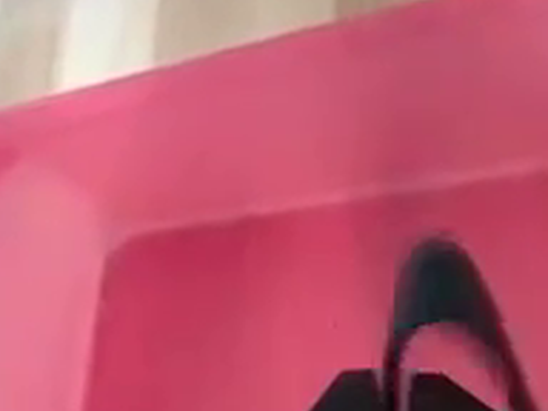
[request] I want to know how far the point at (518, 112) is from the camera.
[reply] Depth: 22.5 cm.
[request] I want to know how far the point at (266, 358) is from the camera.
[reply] Depth: 25.9 cm.
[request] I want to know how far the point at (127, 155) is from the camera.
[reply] Depth: 26.4 cm.
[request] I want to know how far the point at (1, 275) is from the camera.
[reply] Depth: 27.5 cm.
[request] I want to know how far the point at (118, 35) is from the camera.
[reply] Depth: 35.0 cm.
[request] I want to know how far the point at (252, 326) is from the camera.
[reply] Depth: 26.6 cm.
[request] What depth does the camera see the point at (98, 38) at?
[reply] About 35.6 cm from the camera.
